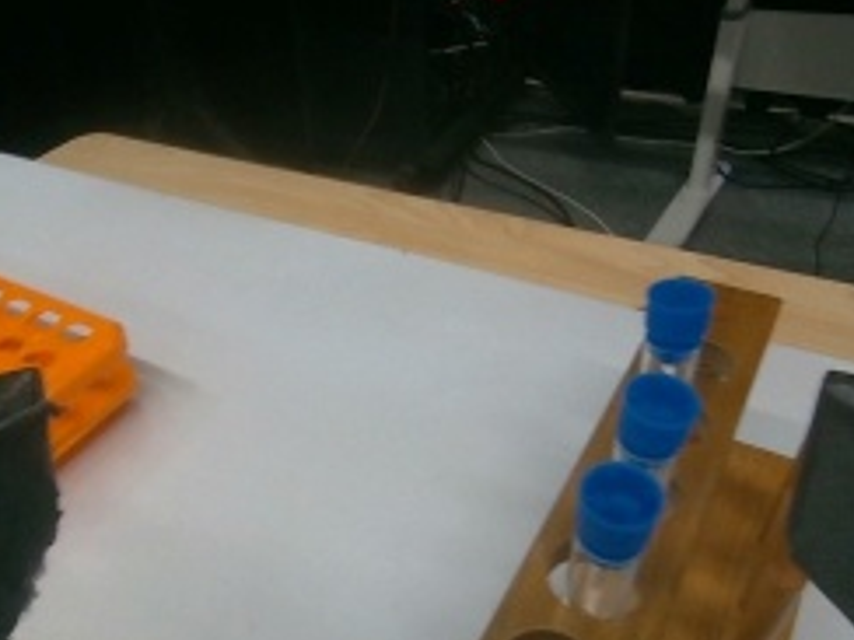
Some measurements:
In reality, the blue cap at <617, 515> is 16 mm wide.
